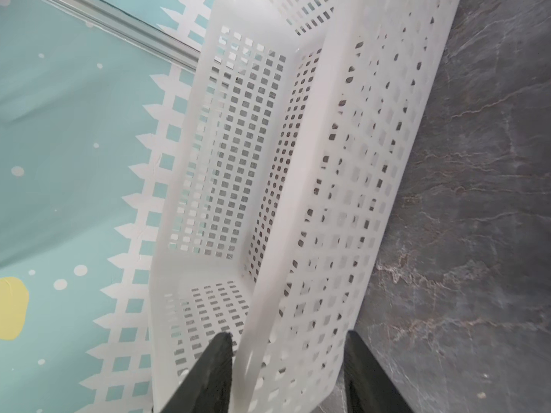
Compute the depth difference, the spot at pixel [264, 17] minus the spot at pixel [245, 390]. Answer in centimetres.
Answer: roughly 18.7cm
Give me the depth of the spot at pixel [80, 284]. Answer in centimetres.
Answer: roughly 51.9cm
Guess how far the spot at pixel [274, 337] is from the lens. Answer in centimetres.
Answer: roughly 10.7cm
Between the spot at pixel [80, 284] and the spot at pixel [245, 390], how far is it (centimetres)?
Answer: roughly 56.8cm
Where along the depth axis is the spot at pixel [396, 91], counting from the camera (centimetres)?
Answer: roughly 12.6cm
